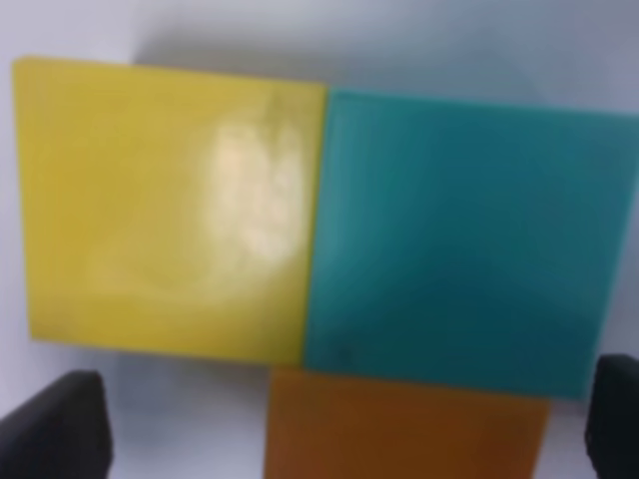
What's the distance from the claw tips to the yellow cube near (164,204)? Use a full sentence. Answer: Measured from the fingertips, the yellow cube near (164,204) is 51mm away.
